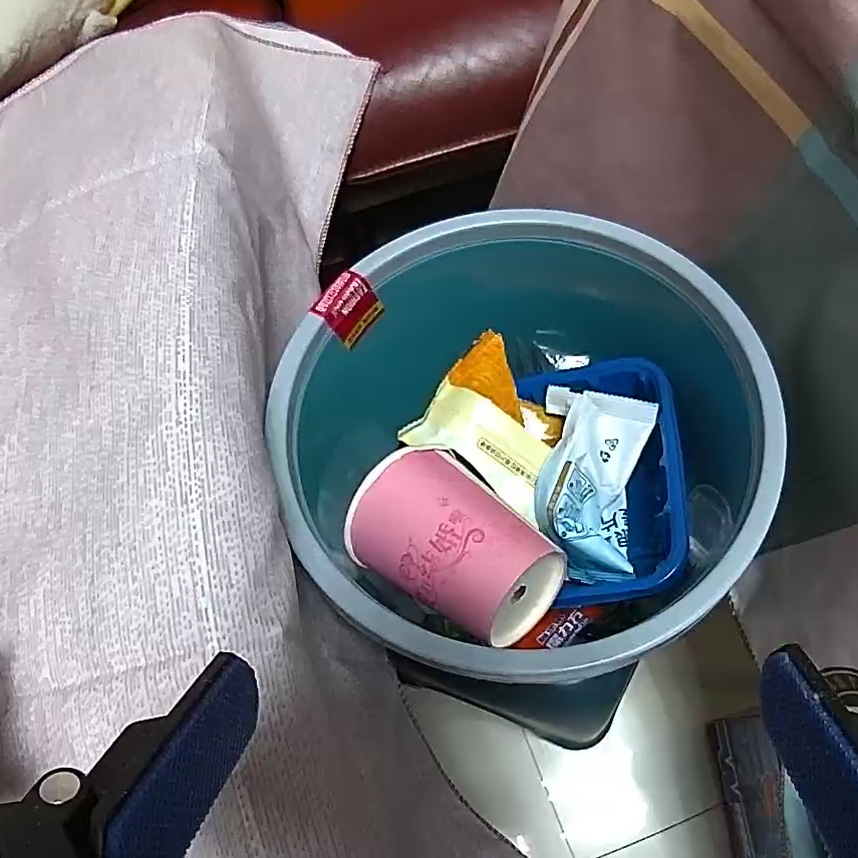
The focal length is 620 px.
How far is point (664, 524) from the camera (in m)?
0.30
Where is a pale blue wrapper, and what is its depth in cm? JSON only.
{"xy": [599, 470], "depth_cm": 32.4}
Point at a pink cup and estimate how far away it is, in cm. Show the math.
Position in the image: (449, 545)
Opposite edges: (362, 483), (551, 603)
Apparent size = sqrt((551 - 362)^2 + (603 - 483)^2) = 224 px
Real size ≈ 10.1 cm
Depth = focal length * real size / apparent size = 620 * 10.1 / 224 = 28.0 cm
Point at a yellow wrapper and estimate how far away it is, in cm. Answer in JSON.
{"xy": [484, 430], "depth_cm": 31.5}
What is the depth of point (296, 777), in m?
0.16
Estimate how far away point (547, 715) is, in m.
0.51
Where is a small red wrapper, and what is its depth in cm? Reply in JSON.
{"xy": [347, 308], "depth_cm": 29.3}
